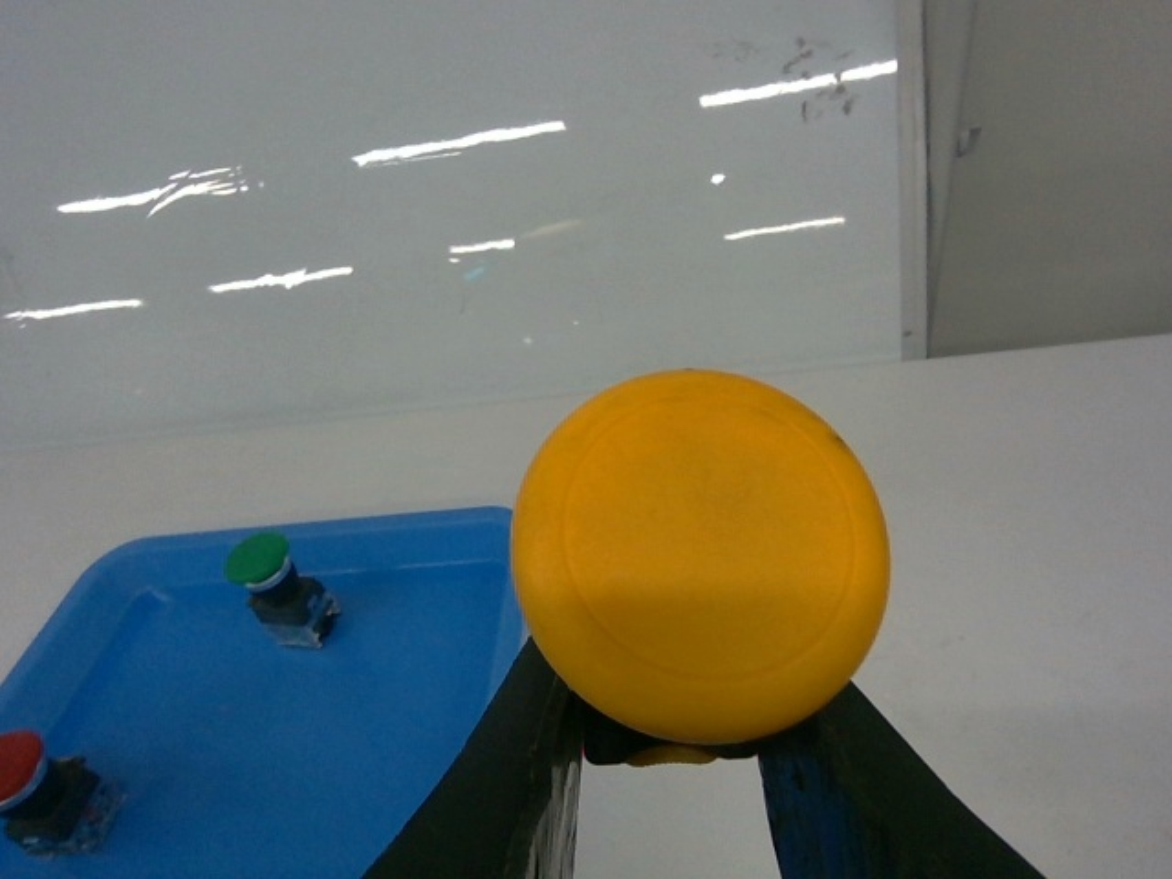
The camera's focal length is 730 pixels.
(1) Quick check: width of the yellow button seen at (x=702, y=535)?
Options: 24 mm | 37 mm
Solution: 37 mm
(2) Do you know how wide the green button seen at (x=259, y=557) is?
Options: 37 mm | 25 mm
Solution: 37 mm
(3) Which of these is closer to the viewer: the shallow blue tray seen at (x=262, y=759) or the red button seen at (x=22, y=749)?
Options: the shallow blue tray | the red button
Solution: the red button
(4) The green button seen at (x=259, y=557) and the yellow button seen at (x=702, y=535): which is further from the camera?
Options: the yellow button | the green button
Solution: the green button
